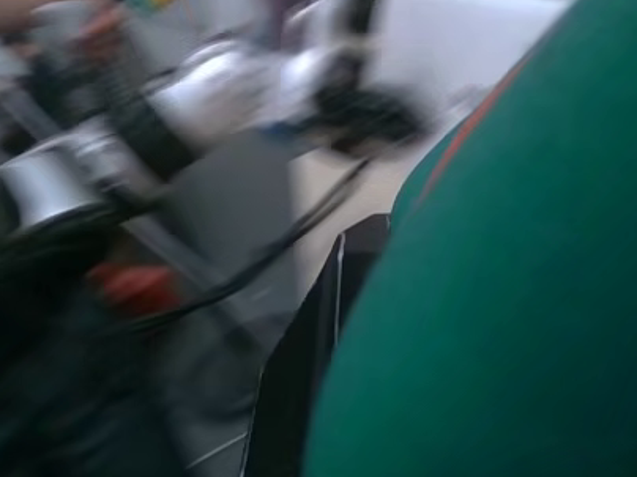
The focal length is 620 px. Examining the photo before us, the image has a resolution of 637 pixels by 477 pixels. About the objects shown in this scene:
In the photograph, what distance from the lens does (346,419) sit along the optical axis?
2.52 inches

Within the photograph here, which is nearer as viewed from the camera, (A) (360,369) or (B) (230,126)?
(A) (360,369)

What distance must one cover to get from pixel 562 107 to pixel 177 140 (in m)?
0.361

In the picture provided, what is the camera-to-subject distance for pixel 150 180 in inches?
15.86

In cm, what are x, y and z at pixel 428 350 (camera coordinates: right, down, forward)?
(1.1, 1.1, 5.9)

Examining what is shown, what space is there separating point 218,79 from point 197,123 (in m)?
0.031

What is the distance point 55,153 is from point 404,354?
0.373 meters

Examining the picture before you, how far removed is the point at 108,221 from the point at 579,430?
38.2 cm

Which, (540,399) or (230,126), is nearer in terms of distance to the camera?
(540,399)

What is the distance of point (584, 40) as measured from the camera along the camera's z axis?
60mm

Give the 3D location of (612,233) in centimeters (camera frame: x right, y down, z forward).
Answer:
(2.6, 0.0, 5.4)

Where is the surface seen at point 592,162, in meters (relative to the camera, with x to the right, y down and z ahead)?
(0.025, -0.007, 0.055)

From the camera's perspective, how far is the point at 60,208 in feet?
1.256

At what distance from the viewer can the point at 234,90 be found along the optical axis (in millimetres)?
397

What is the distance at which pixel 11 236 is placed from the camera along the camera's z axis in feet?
1.263

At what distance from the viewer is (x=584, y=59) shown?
59mm

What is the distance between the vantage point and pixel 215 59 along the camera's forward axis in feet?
1.317

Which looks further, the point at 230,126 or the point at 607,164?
the point at 230,126

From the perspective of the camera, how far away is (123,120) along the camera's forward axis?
0.394m

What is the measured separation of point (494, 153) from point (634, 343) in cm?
2.3
